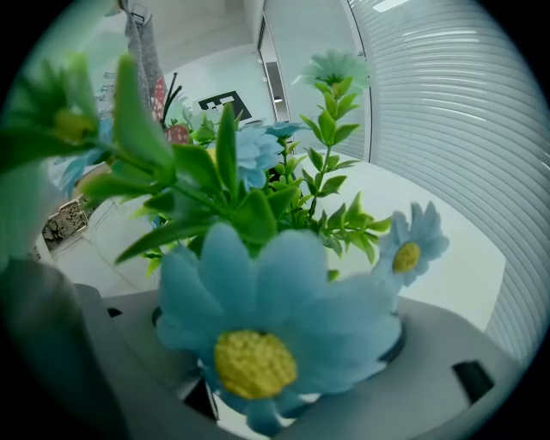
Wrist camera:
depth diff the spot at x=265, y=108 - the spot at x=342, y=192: 153.5 centimeters
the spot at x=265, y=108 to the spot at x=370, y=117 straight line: 211.3 centimeters
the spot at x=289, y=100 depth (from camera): 104.7 centimeters
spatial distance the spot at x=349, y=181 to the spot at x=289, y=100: 132.4 centimeters
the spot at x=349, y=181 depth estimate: 30.8 centimeters
